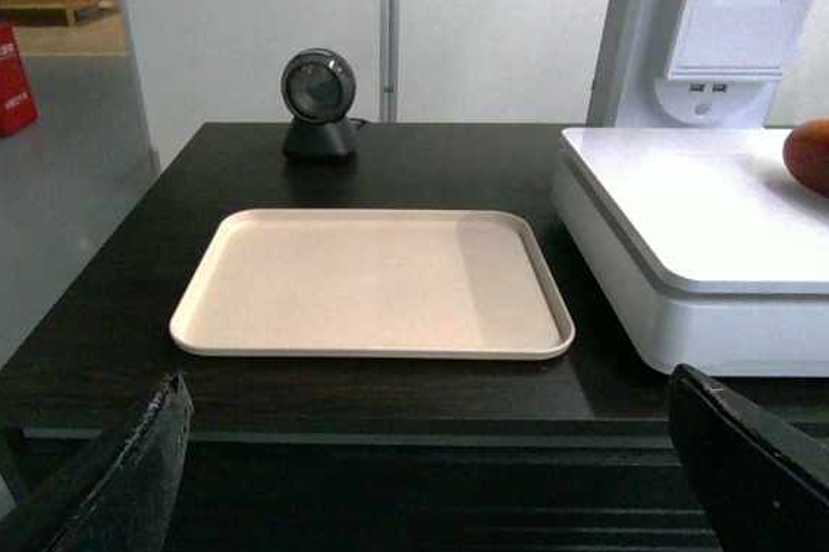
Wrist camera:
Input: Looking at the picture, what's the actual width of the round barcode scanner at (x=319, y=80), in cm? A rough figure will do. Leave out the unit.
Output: 8
